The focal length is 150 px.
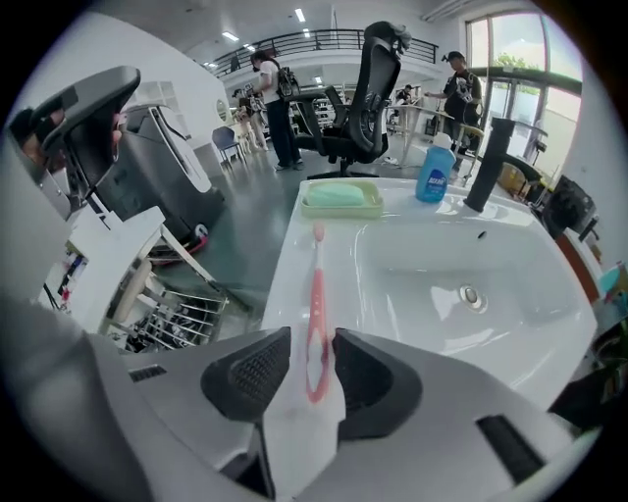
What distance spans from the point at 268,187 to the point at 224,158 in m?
2.088

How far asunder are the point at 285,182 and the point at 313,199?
58.34 inches

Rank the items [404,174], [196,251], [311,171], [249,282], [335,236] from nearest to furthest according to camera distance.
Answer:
[335,236], [249,282], [196,251], [404,174], [311,171]

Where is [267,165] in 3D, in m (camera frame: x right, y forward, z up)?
(-0.734, 2.020, 1.388)

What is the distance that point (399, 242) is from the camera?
180 mm

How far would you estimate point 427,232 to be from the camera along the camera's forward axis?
18.3 centimetres

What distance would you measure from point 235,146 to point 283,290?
3237 mm

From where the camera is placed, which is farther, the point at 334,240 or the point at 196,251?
the point at 196,251

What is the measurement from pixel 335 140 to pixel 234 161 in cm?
290.2

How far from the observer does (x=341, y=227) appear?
0.201 metres

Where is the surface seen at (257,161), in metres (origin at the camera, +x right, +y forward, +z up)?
(-1.024, 2.285, 1.675)

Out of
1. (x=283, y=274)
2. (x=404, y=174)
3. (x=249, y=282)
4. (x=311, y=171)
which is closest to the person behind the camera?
(x=283, y=274)

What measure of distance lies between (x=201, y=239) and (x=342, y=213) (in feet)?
3.672

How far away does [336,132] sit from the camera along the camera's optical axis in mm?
853

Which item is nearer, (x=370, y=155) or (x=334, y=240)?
(x=334, y=240)

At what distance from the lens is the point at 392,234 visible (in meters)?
0.186

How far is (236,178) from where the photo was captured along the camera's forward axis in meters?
1.796

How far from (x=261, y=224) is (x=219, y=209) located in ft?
1.712

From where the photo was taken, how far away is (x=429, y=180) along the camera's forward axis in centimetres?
18.5

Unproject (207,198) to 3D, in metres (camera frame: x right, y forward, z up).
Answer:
(-0.889, 1.023, 0.468)

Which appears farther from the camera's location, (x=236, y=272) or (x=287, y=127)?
(x=287, y=127)

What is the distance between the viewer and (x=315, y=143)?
806 millimetres

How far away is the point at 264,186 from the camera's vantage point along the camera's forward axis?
1.483 m
